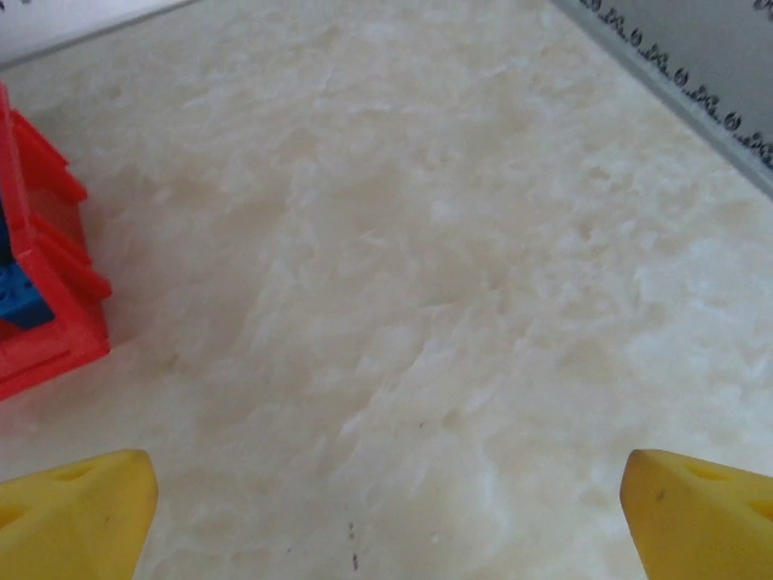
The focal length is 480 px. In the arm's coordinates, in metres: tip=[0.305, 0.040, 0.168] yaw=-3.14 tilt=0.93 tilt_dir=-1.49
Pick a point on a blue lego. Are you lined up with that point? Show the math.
Blue lego: at (18, 295)
Going straight down, the gripper lands at: (421, 514)
Error right in the image ≈ -0.220 m
Error up in the image ≈ 0.111 m
Image right, in the arm's axes = (cos(yaw), sin(yaw)) = (cos(-3.14), sin(-3.14)) = (-1.000, -0.002)
Image up, in the arm's axes = (-sin(yaw), cos(yaw)) = (0.002, -1.000)
Move = error right · image right + error up · image up = -0.220 · (-1.000, -0.002) + 0.111 · (0.002, -1.000) = (0.220, -0.111) m
Goal = tip + move = (0.305, 0.040) + (0.220, -0.111) = (0.525, -0.071) m
Distance to move = √(0.220² + (-0.111)²) = 0.246 m
Lined up (within 0.02 m)? 0.246 ≥ 0.02, so no
